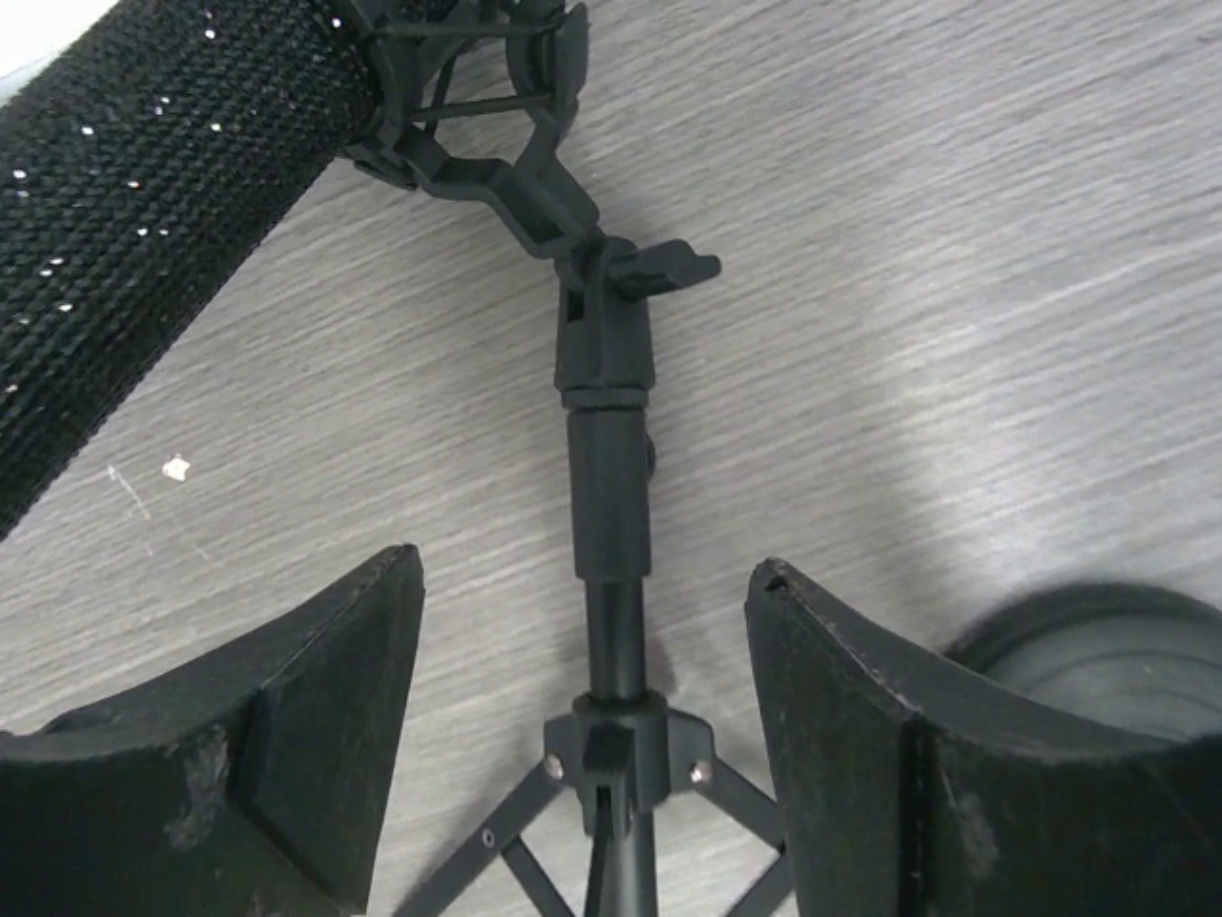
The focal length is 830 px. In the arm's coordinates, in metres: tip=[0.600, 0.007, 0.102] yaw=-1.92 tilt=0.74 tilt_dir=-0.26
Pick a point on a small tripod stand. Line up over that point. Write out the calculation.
Small tripod stand: pixel (632, 755)
Spot straight below the gripper: (596, 527)
Offset right in the image ≈ 0.008 m
Offset up in the image ≈ -0.049 m
Image right, in the arm's axes = (cos(yaw), sin(yaw)) = (cos(-1.92), sin(-1.92)) = (-0.342, -0.940)
Image up, in the arm's axes = (-sin(yaw), cos(yaw)) = (0.940, -0.342)
Move = offset right * image right + offset up * image up = 0.008 * (-0.342, -0.940) + (-0.049) * (0.940, -0.342) = (-0.049, 0.009) m
Goal = tip + move = (0.600, 0.007) + (-0.049, 0.009) = (0.551, 0.016) m
Length of the move = sqrt((-0.049)^2 + 0.009^2) = 0.050 m
Lined up before the move (within 0.02 m)? 0.050 >= 0.02, so no
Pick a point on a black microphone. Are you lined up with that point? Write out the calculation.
Black microphone: pixel (20, 287)
Spot straight below the gripper: (596, 527)
Offset right in the image ≈ -0.074 m
Offset up in the image ≈ 0.048 m
Image right, in the arm's axes = (cos(yaw), sin(yaw)) = (cos(-1.92), sin(-1.92)) = (-0.342, -0.940)
Image up, in the arm's axes = (-sin(yaw), cos(yaw)) = (0.940, -0.342)
Move = offset right * image right + offset up * image up = -0.074 * (-0.342, -0.940) + 0.048 * (0.940, -0.342) = (0.070, 0.053) m
Goal = tip + move = (0.600, 0.007) + (0.070, 0.053) = (0.670, 0.060) m
Length of the move = sqrt(0.070^2 + 0.053^2) = 0.088 m
Lined up (within 0.02 m)? 0.088 >= 0.02, so no
